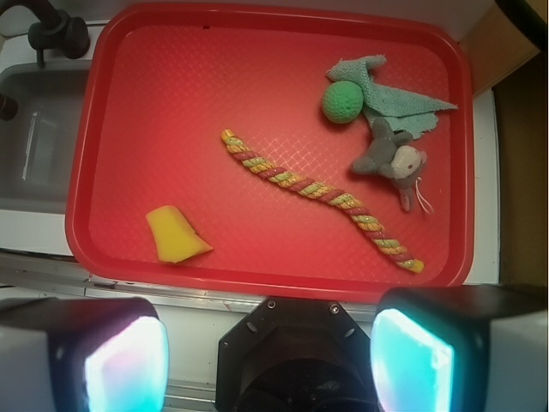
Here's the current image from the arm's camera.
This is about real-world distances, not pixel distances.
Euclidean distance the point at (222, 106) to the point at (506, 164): 311 mm
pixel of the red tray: (86, 154)
